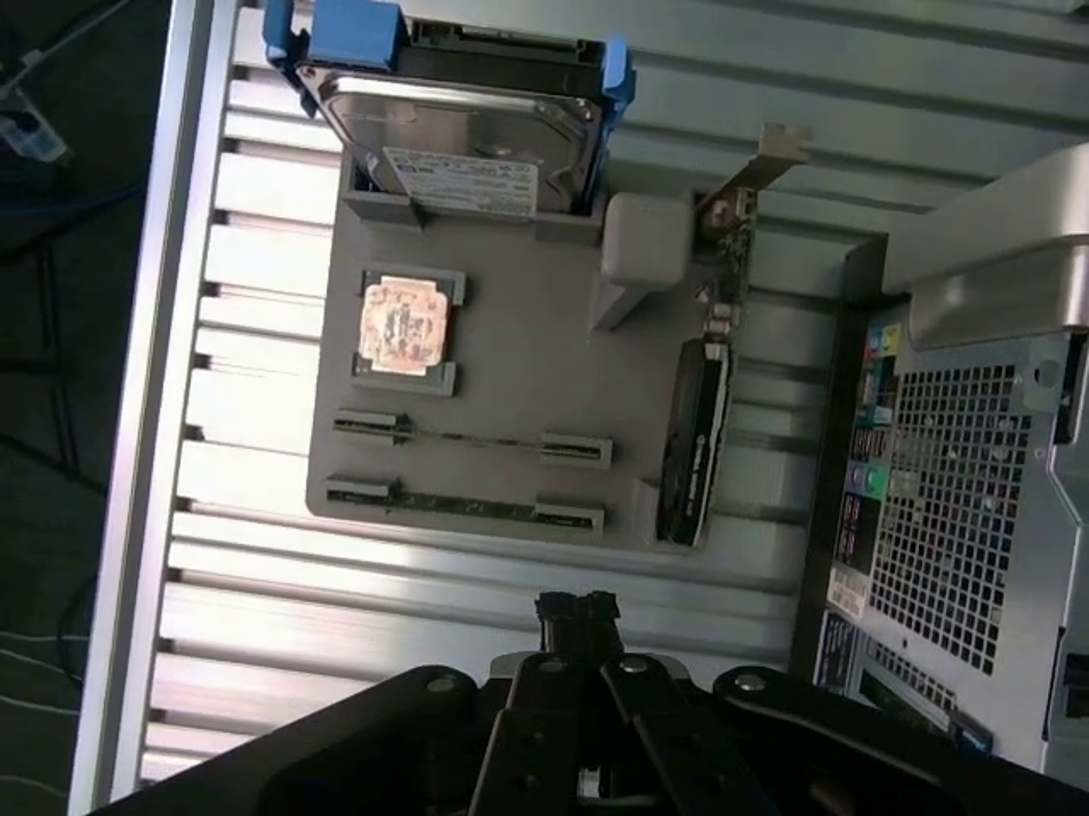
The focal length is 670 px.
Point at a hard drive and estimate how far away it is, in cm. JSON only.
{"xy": [455, 118], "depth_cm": 22.9}
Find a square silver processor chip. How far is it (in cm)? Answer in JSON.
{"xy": [405, 310], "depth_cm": 34.6}
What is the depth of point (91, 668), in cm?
36.8
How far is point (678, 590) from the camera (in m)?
0.369
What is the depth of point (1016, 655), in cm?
22.0
